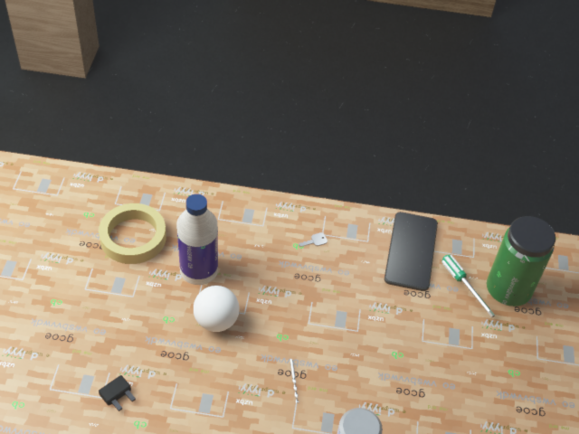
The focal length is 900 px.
- Does the phone at (411, 251) or the surface at (431, 4) sit farther from the camera?
- the surface at (431, 4)
- Depth of the key at (315, 240) from the viewer? Round it.
- 1.4 metres
- Tell me which of the surface at (204, 136) and the surface at (292, 364) sits nearer to the lens.
- the surface at (292, 364)
- Estimate the camera's range to the ball at (216, 308). Round it.
- 1.3 metres
- Let me check the distance from the surface at (373, 401) to the phone at (411, 251). Round it.
- 0.3 metres
- Tell me how far it is between the key at (315, 240) and the ball at (216, 308). Round it.
- 0.2 metres
- What distance separates the bottle at (197, 241) from the surface at (431, 4)? Round it.
- 1.9 metres
